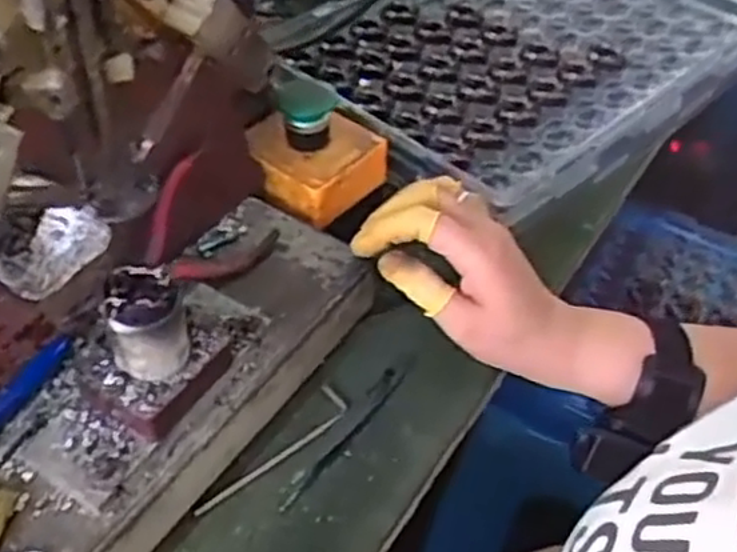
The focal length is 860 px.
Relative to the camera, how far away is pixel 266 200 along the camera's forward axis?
1.799 feet

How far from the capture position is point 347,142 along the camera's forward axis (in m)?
0.541

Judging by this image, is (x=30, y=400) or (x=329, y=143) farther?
(x=329, y=143)

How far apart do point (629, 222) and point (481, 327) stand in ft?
1.593

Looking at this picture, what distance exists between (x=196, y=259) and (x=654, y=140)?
36.5 centimetres

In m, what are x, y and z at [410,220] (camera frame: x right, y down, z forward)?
(0.023, -0.031, 0.472)

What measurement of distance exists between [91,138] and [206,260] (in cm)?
18.4

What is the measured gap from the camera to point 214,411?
0.422 metres

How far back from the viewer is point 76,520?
0.380 m

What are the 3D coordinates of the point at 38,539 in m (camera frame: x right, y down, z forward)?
(-0.145, 0.116, 0.374)

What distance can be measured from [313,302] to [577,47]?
371 mm

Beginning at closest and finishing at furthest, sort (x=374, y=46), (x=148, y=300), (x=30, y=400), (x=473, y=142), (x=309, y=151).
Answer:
(x=148, y=300) < (x=30, y=400) < (x=309, y=151) < (x=473, y=142) < (x=374, y=46)

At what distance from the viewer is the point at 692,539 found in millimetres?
320

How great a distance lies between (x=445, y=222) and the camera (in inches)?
18.61

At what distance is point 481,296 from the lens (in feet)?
1.553

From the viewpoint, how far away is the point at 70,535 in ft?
1.237

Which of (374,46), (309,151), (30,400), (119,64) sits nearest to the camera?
(119,64)

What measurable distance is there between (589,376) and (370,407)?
0.412ft

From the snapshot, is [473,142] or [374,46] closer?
[473,142]

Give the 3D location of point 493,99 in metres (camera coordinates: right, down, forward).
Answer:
(0.094, -0.133, 0.645)

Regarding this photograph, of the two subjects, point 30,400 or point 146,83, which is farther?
point 30,400

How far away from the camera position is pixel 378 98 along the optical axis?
0.641 m

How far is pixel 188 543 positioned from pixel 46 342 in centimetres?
12.5
